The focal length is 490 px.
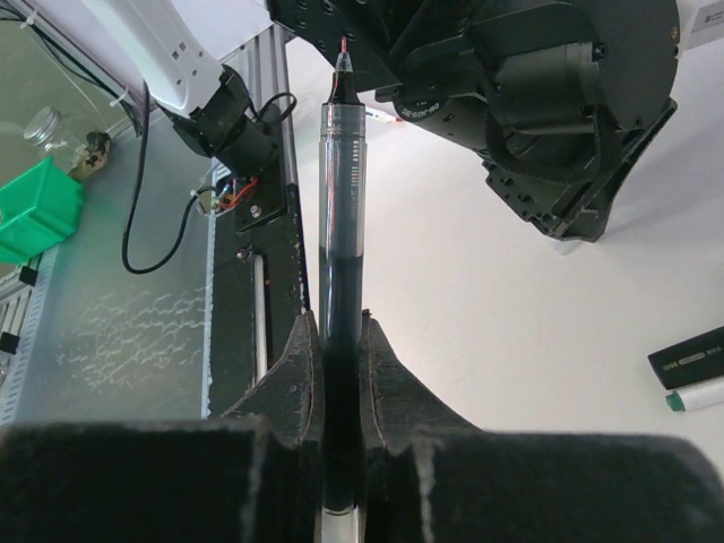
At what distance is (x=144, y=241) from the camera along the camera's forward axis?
674 mm

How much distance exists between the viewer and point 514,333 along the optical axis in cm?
37.2

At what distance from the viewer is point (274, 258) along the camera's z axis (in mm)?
534

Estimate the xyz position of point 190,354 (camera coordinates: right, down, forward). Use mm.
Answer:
(-187, 90, 524)

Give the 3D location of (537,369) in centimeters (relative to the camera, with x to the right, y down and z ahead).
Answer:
(12.6, 7.0, 35.2)

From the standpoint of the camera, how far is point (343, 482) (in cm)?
9.8

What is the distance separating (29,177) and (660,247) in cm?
89.3

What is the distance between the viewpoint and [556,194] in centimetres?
29.2

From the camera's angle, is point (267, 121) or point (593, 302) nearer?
point (593, 302)

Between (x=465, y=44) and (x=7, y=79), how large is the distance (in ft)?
8.660

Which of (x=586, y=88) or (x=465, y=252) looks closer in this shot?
(x=586, y=88)

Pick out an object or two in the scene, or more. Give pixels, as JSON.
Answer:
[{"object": "slim dark clear-barrelled pen", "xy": [338, 226]}]

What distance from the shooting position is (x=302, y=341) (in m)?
0.115

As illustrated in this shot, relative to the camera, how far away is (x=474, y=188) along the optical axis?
1.477ft

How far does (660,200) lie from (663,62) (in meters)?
0.209

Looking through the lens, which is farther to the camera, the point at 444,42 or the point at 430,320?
the point at 430,320

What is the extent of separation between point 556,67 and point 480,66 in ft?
0.104

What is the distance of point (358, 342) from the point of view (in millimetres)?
115
